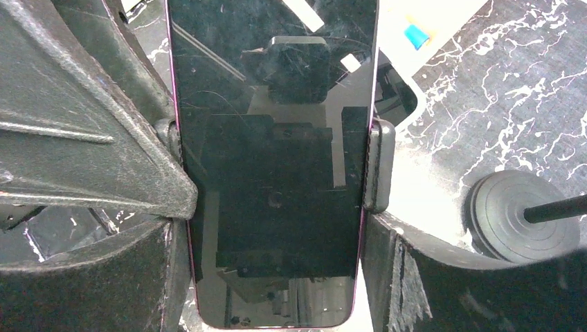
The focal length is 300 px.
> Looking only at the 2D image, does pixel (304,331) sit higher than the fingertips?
No.
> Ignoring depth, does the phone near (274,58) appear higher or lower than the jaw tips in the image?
The phone near (274,58) is higher in the image.
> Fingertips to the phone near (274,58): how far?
About 7.7 centimetres from the phone near (274,58).
